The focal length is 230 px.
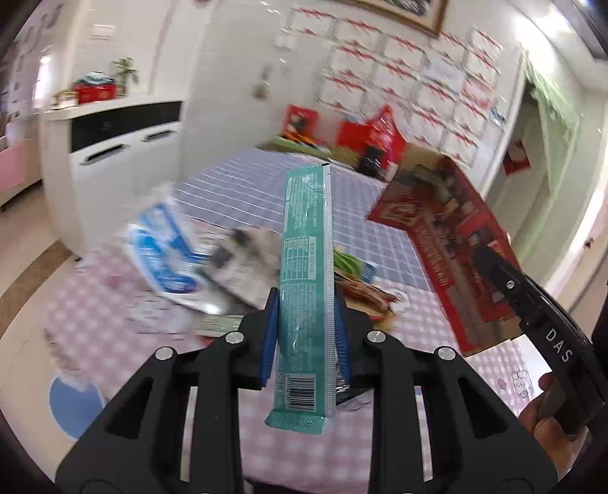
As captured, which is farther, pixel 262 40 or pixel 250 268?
pixel 262 40

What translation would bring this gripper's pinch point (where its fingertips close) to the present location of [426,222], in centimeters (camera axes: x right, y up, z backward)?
(10.7, 4.5, -6.0)

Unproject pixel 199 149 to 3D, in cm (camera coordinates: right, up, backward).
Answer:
(-72.3, 57.5, -140.3)

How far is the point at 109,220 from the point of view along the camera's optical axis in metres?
0.911

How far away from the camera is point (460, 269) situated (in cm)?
15.6

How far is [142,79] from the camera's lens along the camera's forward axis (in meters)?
1.024

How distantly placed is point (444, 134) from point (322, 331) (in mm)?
1527

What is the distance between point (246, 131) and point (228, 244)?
1224mm

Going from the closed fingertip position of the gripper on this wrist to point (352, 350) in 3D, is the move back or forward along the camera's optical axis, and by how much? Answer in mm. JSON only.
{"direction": "back", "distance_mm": 56}

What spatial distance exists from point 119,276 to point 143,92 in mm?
1607

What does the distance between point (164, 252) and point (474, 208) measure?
342mm

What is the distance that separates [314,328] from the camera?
104 mm

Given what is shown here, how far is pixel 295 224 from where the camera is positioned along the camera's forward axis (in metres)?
0.130

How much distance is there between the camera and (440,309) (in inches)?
14.37

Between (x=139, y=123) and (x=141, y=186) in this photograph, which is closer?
(x=139, y=123)

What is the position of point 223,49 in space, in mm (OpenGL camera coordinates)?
(-513, 1145, -1051)

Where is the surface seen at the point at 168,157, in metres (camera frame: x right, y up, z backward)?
(-0.912, 0.510, -1.307)

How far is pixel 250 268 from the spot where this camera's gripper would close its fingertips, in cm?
19.1

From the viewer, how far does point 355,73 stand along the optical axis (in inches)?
42.56

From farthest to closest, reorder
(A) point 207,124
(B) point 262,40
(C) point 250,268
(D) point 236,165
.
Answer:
(A) point 207,124
(B) point 262,40
(D) point 236,165
(C) point 250,268

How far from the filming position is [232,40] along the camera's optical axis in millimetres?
1017

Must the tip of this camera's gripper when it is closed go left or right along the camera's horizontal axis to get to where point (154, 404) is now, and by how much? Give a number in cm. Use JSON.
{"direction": "left", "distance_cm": 4.2}

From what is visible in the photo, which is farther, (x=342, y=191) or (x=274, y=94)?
(x=274, y=94)

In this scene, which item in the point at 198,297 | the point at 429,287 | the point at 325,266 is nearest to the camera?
the point at 325,266

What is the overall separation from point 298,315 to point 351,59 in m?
1.413

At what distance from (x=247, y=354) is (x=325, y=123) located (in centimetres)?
137.0

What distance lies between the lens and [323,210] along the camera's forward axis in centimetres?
13.2
